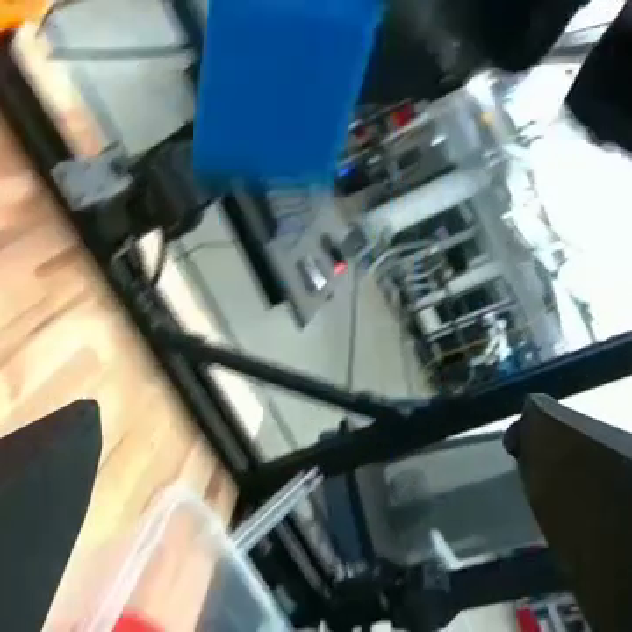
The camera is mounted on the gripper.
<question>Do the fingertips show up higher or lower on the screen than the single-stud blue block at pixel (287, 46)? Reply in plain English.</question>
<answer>The fingertips are lower in the picture.</answer>
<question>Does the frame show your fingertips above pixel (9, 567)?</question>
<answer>Yes.</answer>
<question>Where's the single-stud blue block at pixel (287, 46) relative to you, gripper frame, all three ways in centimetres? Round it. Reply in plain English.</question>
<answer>0 cm left, 7 cm up and 2 cm forward from the fingertips.</answer>
